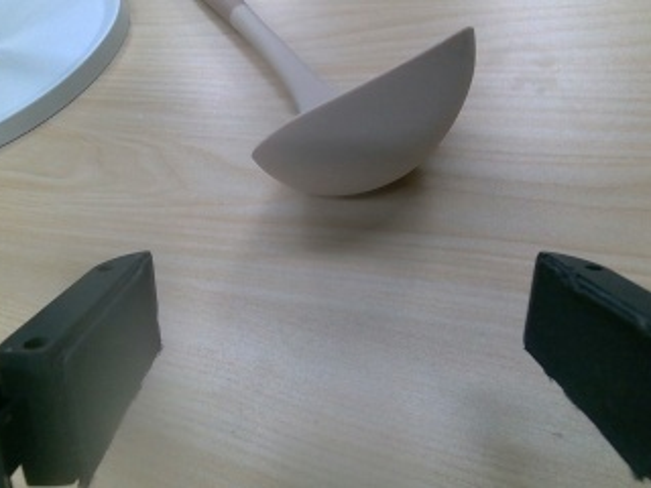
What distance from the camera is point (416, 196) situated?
0.177 meters

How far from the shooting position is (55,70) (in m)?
0.259

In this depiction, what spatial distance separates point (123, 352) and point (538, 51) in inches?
8.64

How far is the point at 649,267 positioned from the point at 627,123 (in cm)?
6.6

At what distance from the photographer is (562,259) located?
91mm

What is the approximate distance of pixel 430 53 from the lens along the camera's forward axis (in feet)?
0.431

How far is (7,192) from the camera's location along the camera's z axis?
0.221 meters

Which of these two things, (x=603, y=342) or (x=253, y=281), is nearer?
(x=603, y=342)

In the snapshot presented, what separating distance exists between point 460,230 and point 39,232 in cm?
18.7

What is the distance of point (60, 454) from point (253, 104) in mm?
193

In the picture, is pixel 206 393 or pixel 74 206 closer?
pixel 206 393

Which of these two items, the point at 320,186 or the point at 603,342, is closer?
the point at 603,342

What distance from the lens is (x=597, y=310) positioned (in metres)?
0.078

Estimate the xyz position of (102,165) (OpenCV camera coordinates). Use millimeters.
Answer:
(-114, -40, 219)

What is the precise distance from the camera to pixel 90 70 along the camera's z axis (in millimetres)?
263

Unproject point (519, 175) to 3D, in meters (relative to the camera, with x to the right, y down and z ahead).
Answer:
(0.075, -0.026, 0.174)

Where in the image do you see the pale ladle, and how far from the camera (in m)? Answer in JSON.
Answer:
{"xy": [371, 112], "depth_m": 0.133}

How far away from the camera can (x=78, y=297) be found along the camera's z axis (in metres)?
0.073
